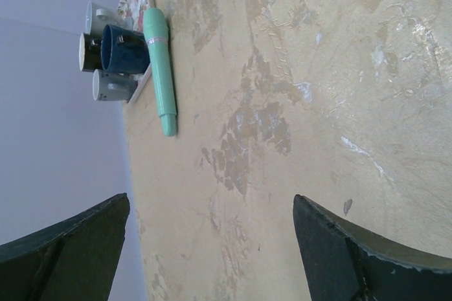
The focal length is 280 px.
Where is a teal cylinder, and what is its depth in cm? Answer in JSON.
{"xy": [155, 27], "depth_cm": 48.4}
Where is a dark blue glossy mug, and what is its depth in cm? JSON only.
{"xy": [125, 53], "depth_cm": 52.6}
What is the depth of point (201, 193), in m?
0.420
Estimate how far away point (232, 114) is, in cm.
35.6
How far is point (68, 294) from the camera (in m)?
0.090
